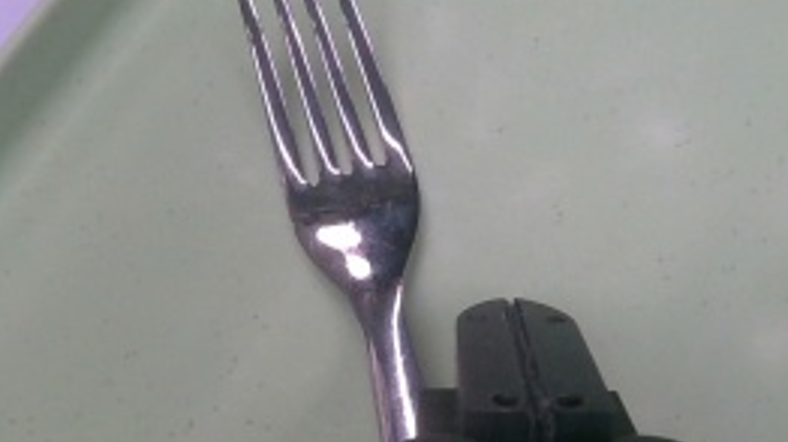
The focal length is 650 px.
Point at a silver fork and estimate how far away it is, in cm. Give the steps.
Position in the image: (356, 205)
Edge pixels: (289, 211), (414, 180)
Size in the image = sqrt((414 - 289)^2 + (211 - 180)^2) = 129 px
Physical size: about 2.4 cm
Depth = focal length * physical size / size in the image = 650 * 2.4 / 129 = 12.1 cm
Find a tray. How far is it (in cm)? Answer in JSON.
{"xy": [744, 151], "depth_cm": 11.9}
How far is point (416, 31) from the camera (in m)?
0.128
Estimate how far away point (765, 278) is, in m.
0.113
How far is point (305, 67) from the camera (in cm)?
12.7
